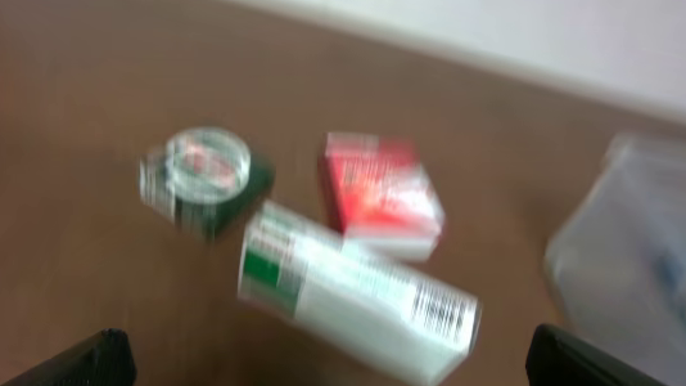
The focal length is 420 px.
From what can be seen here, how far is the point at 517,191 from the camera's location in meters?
0.372

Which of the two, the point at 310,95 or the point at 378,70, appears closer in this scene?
the point at 310,95

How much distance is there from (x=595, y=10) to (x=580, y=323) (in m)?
0.418

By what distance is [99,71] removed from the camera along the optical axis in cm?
35.4

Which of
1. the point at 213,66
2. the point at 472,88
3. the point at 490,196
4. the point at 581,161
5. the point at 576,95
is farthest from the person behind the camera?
the point at 576,95

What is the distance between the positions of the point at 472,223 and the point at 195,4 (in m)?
0.399

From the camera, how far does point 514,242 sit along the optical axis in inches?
12.77

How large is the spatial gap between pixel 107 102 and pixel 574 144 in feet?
1.493

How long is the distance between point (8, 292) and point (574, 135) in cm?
51.5

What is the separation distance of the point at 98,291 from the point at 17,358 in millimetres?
45

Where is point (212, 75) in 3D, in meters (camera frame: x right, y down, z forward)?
(-0.123, -0.111, 0.389)

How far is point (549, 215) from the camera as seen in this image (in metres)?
0.358

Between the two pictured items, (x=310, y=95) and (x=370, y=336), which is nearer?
(x=370, y=336)

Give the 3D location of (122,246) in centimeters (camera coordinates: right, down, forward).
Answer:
(-13.1, 3.2, 24.0)

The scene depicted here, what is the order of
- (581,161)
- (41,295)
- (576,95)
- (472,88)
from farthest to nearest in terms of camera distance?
(576,95) > (472,88) > (581,161) > (41,295)

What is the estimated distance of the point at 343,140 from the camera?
363 mm

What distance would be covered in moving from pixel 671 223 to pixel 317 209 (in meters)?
0.267

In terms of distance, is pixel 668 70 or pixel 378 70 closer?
pixel 378 70

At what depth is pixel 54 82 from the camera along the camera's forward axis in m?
0.329

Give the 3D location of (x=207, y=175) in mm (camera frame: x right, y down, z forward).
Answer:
(-86, -11, 262)

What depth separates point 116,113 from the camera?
12.61 inches

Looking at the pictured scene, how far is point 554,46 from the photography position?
559 mm

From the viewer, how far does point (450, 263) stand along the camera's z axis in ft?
0.966
